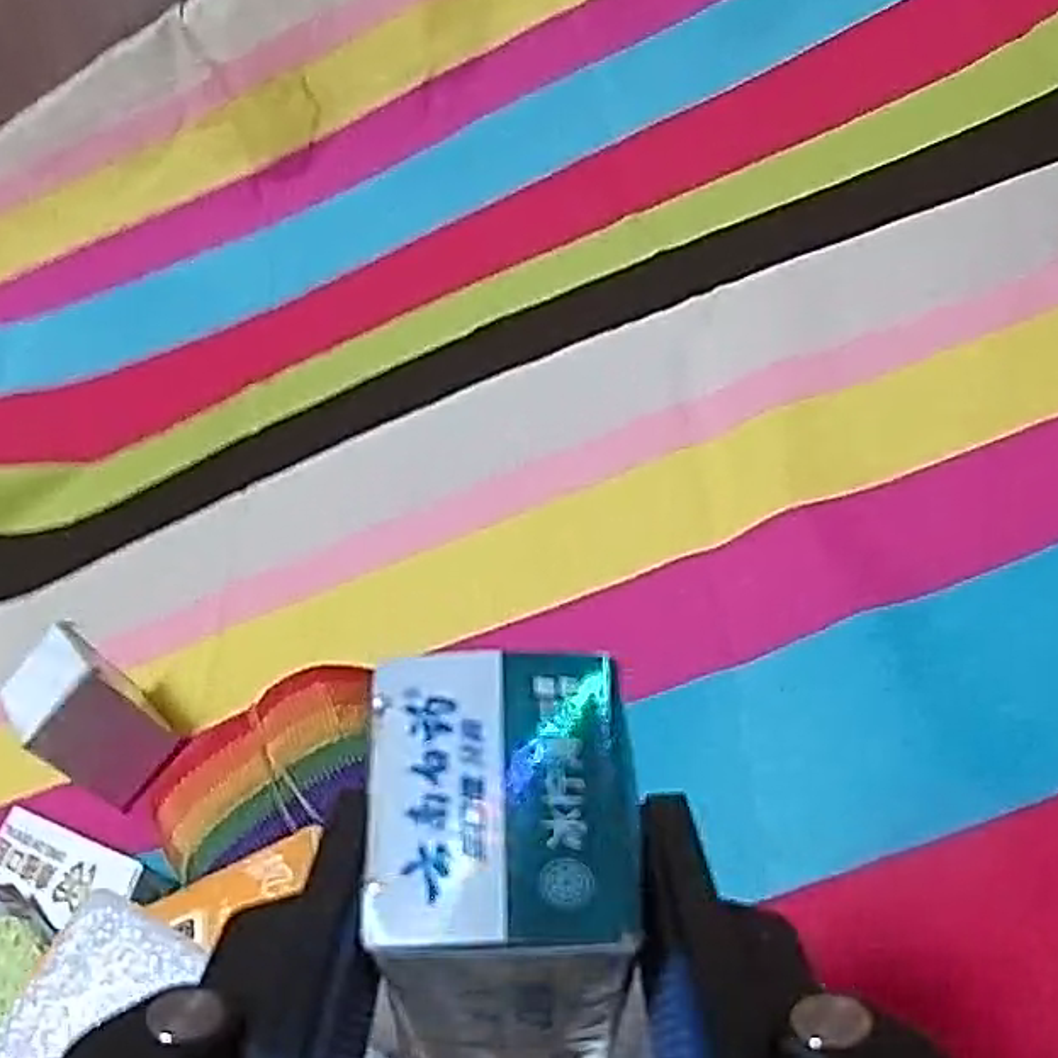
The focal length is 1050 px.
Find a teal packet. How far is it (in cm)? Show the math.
Position in the image: (503, 819)
Endpoints: (365, 870), (639, 870)
Span in the image = 639 - 365 = 274 px
Actual span ~ 2.4 cm
Distance = focal length * actual span / span in the image = 1050 * 2.4 / 274 = 9.2 cm
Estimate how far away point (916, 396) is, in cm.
29.0
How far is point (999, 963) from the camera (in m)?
0.176
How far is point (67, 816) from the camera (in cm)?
33.1
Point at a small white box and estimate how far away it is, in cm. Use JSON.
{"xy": [70, 703], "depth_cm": 29.6}
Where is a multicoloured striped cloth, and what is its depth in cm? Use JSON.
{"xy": [1012, 243], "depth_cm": 31.7}
